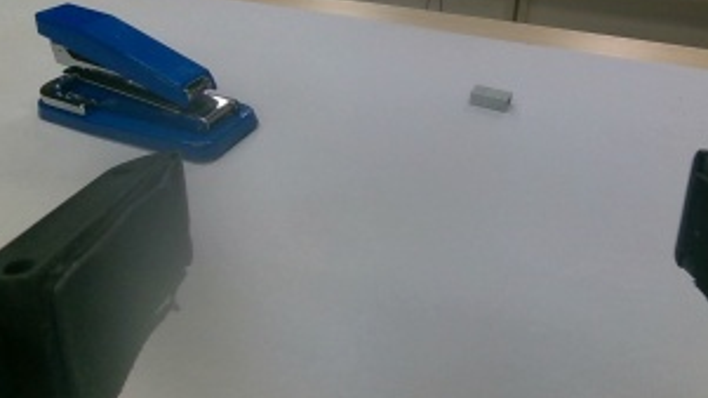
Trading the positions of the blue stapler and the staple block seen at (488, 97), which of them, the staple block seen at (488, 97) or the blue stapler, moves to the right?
the blue stapler
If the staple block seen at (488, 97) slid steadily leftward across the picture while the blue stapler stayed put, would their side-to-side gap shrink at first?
yes
